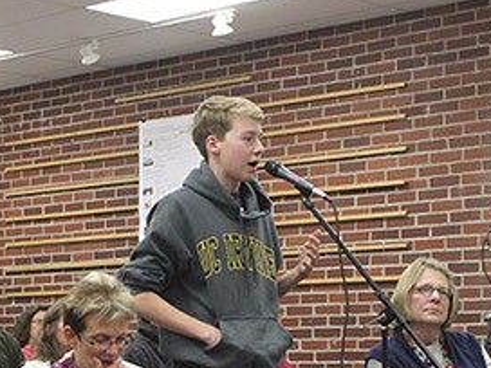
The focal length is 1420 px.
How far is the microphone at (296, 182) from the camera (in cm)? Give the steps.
Edge pixels: (264, 160), (328, 201)
Physical span across the view ≈ 21.4 cm
Span in pixels = √((328 − 264)² + (201 − 160)²) = 76 px
Depth = focal length × physical span ÷ span in pixels = 1420 × 21.4 ÷ 76 = 399.8 cm
